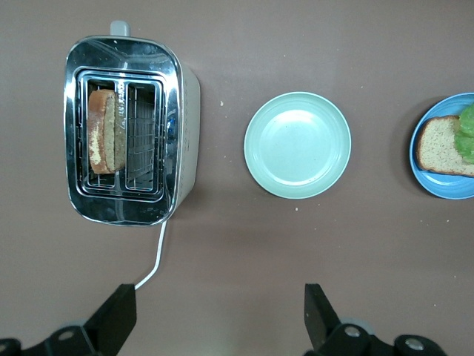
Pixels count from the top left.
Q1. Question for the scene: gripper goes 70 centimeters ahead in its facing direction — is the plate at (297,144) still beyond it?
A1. No.

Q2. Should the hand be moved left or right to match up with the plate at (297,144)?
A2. right

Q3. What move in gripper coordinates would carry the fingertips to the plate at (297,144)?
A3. 12.0 centimeters to the right; 9.7 centimeters up; 39.5 centimeters forward.

